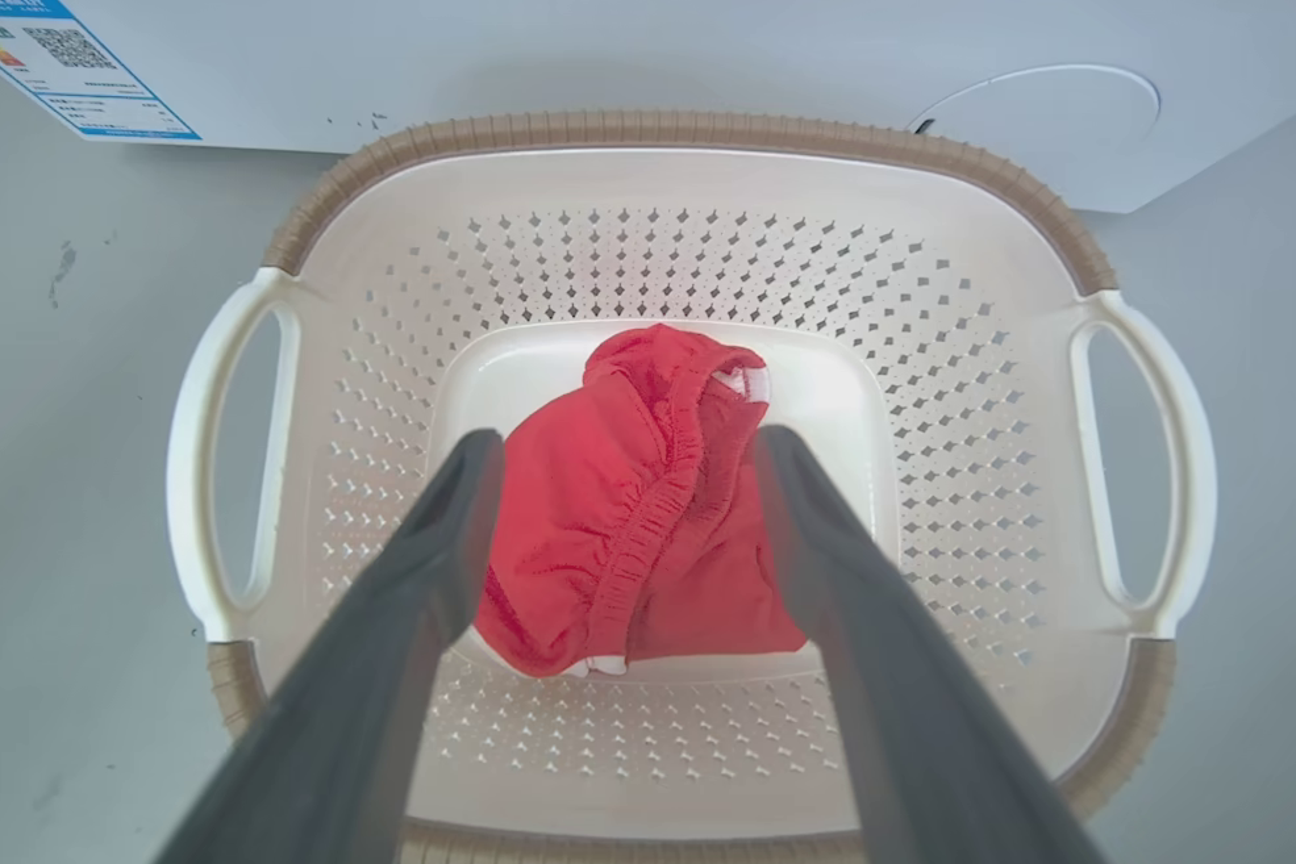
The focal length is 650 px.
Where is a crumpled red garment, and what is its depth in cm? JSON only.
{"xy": [626, 545], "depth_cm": 26.3}
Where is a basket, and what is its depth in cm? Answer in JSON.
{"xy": [699, 130], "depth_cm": 23.9}
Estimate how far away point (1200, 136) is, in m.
0.291
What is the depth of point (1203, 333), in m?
0.388
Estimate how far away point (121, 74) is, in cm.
30.1
